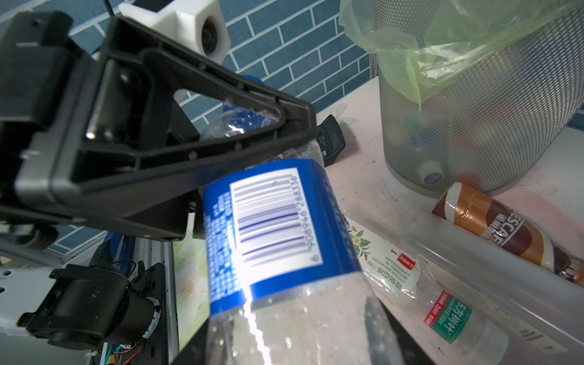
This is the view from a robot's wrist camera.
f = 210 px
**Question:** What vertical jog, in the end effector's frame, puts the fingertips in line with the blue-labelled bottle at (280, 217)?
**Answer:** Up by 5.0 cm.

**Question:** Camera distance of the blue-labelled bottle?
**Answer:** 6.7 cm.

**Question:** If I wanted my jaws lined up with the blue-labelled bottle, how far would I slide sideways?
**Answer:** Left by 0.4 cm.

